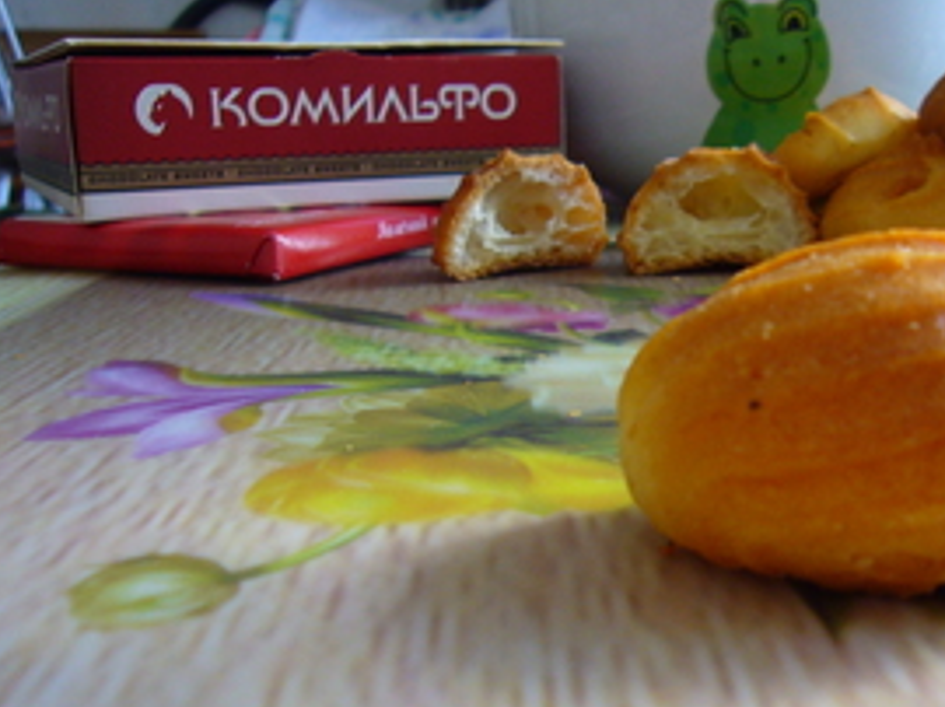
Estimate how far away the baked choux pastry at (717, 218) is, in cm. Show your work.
Edges: (619, 230), (813, 213)
Physical size ≈ 4.4 cm
Size in pixels = √((813 - 619)² + (230 - 213)²) = 195 px
Focal length ≈ 1320 px
Depth = focal length × physical size / size in pixels = 1320 × 4.4 / 195 = 29.8 cm
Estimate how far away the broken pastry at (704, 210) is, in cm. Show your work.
Edges: (618, 235), (814, 216)
Physical size ≈ 4.5 cm
Size in pixels = √((814 - 618)² + (235 - 216)²) = 197 px
Depth = focal length × physical size / size in pixels = 1320 × 4.5 / 197 = 30.2 cm
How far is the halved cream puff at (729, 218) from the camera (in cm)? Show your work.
Edges: (619, 232), (813, 214)
Physical size ≈ 4.4 cm
Size in pixels = √((813 - 619)² + (232 - 214)²) = 195 px
Depth = focal length × physical size / size in pixels = 1320 × 4.4 / 195 = 29.8 cm
